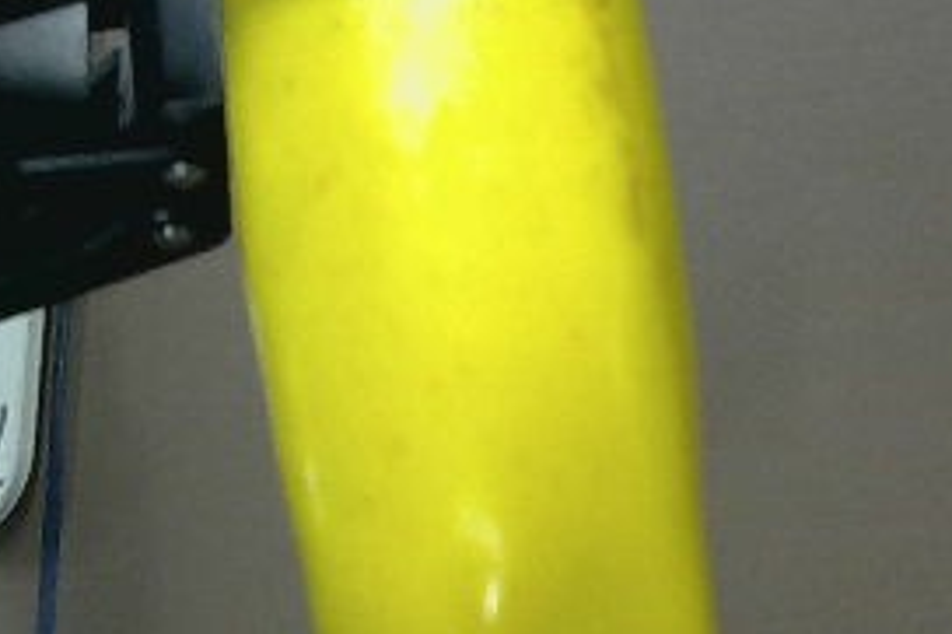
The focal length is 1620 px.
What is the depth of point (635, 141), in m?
0.134
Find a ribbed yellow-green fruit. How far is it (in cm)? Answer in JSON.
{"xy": [456, 229], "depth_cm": 13.0}
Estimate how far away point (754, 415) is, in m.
0.398
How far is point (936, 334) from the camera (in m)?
0.370
